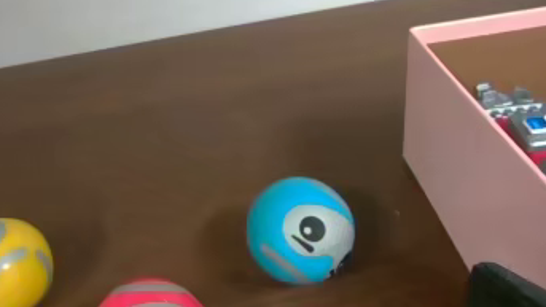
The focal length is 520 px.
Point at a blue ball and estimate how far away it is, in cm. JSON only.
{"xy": [301, 223], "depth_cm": 26.3}
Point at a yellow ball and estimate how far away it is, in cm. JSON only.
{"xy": [0, 255], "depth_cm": 27.6}
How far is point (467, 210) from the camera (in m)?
0.281
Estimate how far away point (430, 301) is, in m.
0.274
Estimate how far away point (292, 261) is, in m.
0.264
